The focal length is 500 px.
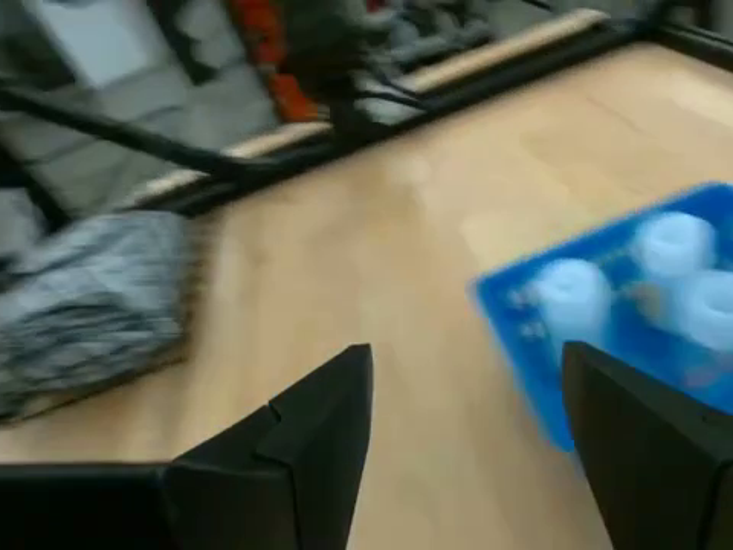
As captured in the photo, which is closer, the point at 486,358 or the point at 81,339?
the point at 486,358

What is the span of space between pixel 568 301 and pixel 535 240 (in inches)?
5.40

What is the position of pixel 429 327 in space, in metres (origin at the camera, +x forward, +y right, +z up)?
(0.338, 0.044, -0.036)

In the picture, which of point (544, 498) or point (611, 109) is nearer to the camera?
point (544, 498)

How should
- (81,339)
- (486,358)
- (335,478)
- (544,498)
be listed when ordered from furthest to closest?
(81,339)
(486,358)
(544,498)
(335,478)

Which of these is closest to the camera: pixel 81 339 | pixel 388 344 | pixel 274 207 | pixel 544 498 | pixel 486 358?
pixel 544 498

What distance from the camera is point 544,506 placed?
222mm

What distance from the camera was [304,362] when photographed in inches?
14.11

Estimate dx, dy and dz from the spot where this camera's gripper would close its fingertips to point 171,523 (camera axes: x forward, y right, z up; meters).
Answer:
(-0.070, -0.036, 0.001)

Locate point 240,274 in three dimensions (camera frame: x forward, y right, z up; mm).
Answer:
(482, -118, 1)

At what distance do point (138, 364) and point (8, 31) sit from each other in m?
4.994

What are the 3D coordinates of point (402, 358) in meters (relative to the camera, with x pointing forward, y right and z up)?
(0.326, 0.024, -0.055)

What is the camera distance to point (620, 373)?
0.083 m

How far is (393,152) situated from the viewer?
0.562 metres

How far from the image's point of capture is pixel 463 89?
1.906 ft

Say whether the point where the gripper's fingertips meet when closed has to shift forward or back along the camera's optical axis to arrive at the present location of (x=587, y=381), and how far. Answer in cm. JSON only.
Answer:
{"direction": "back", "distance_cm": 2.0}

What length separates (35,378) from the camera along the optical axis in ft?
1.290

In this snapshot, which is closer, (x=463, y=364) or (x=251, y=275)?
(x=463, y=364)

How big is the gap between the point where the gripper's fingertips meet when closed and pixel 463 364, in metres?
0.203

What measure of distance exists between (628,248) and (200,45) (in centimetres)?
255.8

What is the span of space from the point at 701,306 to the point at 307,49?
1.502 feet

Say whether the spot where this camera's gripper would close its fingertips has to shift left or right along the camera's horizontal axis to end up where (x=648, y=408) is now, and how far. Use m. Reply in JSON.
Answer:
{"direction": "right", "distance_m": 0.020}

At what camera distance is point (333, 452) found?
0.075 meters

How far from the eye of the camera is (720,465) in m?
0.054

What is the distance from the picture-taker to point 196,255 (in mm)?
529

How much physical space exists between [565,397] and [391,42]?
7.103ft

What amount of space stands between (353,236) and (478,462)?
258mm
